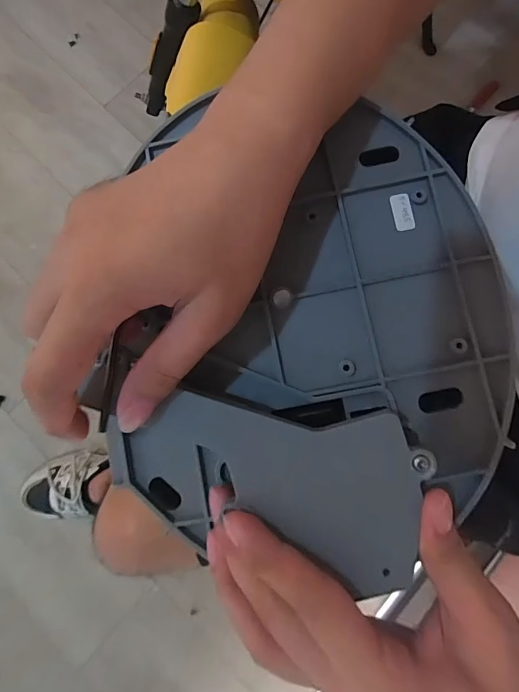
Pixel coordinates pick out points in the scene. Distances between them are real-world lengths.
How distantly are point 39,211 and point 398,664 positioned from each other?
3.127 feet

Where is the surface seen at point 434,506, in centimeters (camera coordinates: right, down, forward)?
(7.5, 6.2, 19.4)

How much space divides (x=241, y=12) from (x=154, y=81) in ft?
0.61

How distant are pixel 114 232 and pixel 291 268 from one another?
3.81 inches

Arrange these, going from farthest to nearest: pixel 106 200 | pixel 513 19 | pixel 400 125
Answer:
1. pixel 513 19
2. pixel 400 125
3. pixel 106 200

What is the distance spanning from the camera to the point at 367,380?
21.3cm

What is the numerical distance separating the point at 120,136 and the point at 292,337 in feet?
2.79

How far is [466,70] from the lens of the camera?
0.78 meters

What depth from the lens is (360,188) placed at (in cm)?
19.8

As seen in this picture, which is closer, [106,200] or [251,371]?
[106,200]

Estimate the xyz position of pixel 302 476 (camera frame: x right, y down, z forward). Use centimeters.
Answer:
(1.9, 5.2, 19.9)

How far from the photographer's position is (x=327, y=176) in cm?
19.8

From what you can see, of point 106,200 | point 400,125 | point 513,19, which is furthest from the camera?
point 513,19

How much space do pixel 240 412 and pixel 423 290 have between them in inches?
4.50

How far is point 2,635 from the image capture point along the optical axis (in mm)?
887

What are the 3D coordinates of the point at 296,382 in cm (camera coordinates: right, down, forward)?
(1.9, 1.3, 21.8)

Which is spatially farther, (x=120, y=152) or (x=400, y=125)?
(x=120, y=152)

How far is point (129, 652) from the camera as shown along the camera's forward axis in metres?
0.88

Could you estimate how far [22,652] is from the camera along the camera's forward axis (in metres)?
0.89

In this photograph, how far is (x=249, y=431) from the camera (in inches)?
7.77

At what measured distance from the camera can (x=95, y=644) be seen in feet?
2.92

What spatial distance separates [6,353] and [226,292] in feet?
2.91

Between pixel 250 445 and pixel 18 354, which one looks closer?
pixel 250 445
